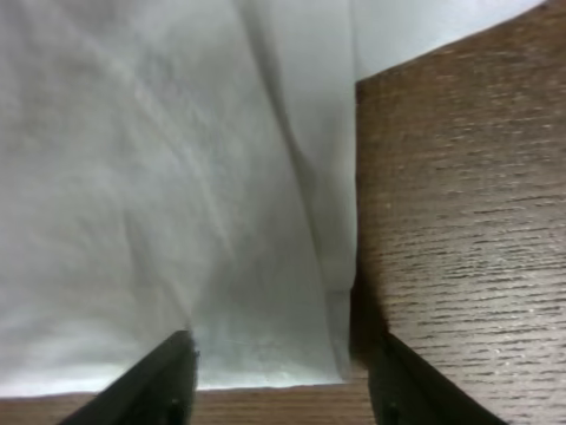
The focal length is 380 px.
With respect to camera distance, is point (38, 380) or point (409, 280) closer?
point (409, 280)

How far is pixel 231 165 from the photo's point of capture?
8.5cm

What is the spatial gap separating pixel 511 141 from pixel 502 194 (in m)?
0.011

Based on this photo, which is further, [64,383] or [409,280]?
[64,383]

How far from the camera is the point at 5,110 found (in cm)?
8.7

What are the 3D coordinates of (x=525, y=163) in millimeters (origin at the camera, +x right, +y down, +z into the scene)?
(50, -10, 78)

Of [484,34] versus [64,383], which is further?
[64,383]

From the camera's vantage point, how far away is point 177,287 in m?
0.098

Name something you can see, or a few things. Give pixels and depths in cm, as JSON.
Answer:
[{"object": "table", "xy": [498, 236], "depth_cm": 8.4}, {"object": "T-shirt", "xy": [120, 177], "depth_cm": 8.9}]

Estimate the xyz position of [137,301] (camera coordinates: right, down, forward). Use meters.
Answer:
(-0.038, 0.024, 0.101)

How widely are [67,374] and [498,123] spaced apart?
0.131 metres

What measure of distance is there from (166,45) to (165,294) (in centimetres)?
6.0

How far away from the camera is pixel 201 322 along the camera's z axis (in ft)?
0.330

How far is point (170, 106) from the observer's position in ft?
0.270

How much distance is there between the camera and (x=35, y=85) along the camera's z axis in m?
0.084

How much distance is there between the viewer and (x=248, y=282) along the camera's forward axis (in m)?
0.095

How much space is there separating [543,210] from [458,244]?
0.061 ft

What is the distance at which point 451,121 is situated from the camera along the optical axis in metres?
0.077
